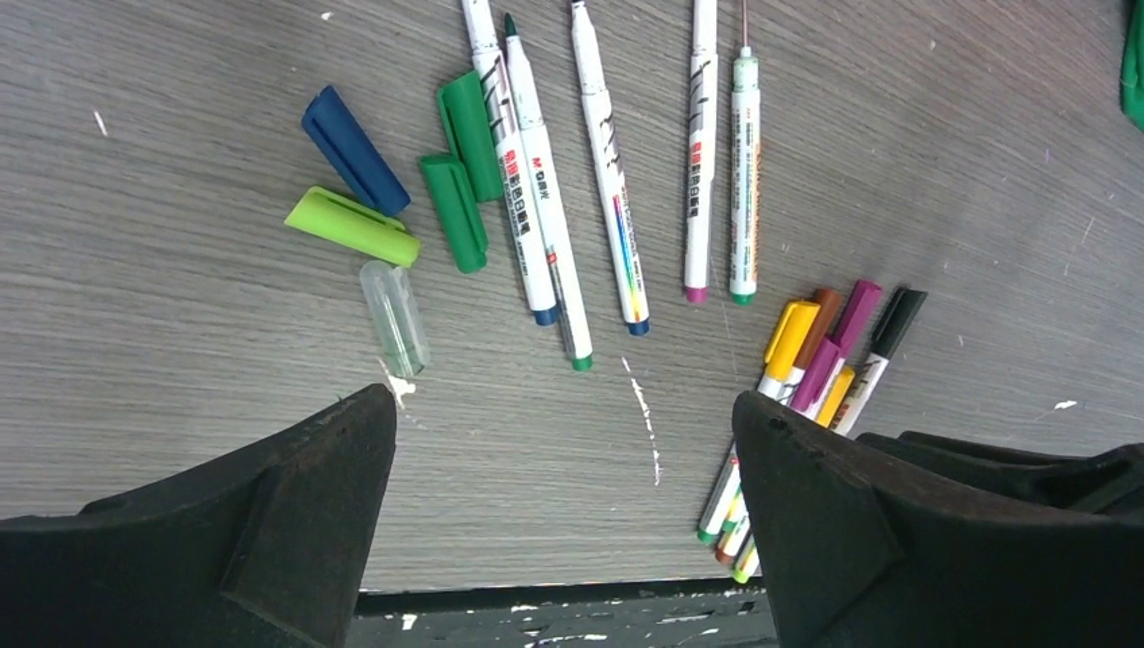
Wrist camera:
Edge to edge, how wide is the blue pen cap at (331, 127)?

0.013 m

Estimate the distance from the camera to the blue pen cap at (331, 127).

0.174 m

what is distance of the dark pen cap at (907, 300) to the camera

0.313 m

